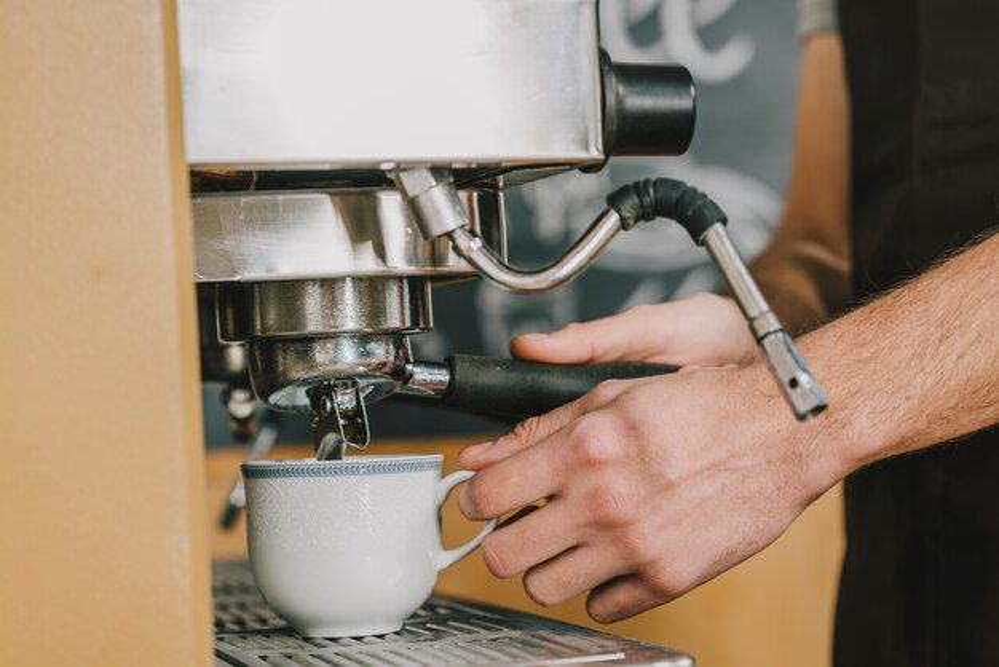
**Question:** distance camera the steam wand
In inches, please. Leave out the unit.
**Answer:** 31

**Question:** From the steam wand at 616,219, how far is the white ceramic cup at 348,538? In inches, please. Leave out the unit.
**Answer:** 7

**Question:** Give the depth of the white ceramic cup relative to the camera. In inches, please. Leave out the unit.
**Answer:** 34

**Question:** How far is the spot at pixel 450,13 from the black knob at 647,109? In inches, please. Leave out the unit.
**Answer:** 4

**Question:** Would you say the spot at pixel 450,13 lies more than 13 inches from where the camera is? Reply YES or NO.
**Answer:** YES.

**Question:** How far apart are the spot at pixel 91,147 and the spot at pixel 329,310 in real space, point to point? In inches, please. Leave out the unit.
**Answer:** 6

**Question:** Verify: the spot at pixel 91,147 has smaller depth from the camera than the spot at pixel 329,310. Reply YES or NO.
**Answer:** YES.

